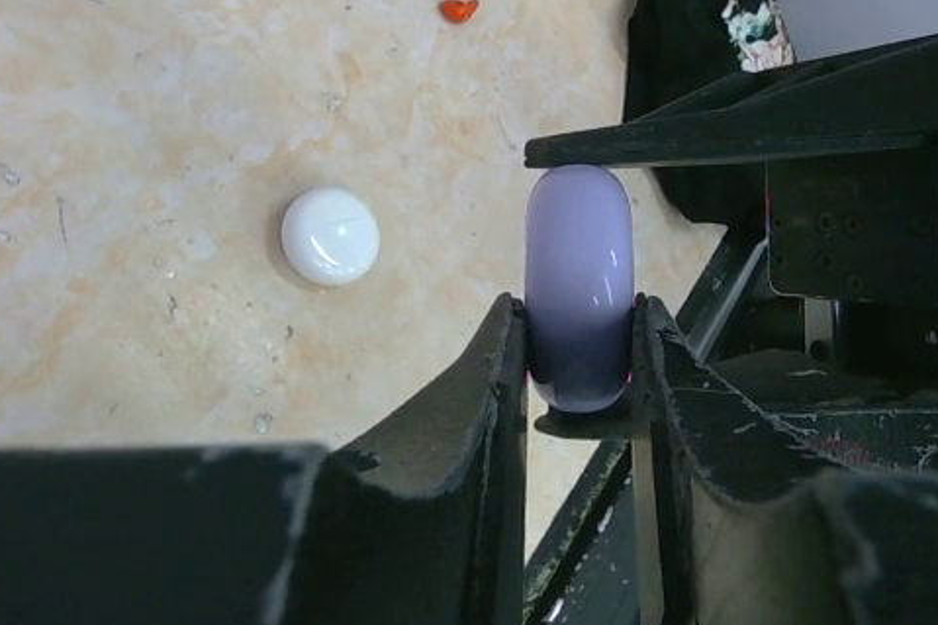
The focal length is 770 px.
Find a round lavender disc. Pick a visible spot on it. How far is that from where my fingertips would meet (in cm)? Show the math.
Where the fingertips would meet: at (584, 315), depth ~ 14.9 cm
Round lavender disc: at (580, 249), depth ~ 13.5 cm
Ahead = object depth - fingertip depth = 13.5 - 14.9 = -1.4 cm
Right of the fingertips ~ -0.1 cm
Down from the fingertips ~ -1.3 cm
Straight-line distance = sqrt(ahead**2 + right**2 + down**2) = sqrt((-1.4)**2 + (-0.1)**2 + (-1.3)**2) = 1.9 cm
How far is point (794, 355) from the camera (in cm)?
20.2
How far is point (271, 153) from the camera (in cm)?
38.4
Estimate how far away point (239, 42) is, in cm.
38.8
